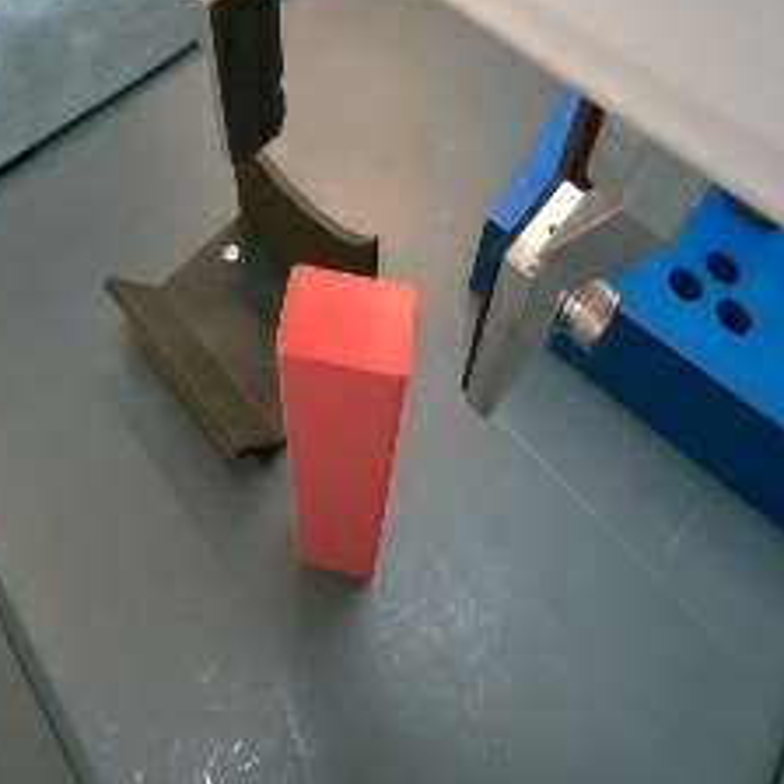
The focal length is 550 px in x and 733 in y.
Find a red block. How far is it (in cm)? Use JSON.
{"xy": [344, 341], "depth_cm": 16.4}
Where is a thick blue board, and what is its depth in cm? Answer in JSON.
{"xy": [698, 341], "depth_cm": 28.5}
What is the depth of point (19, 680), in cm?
25.0
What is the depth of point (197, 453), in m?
0.314
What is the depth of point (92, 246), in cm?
38.0
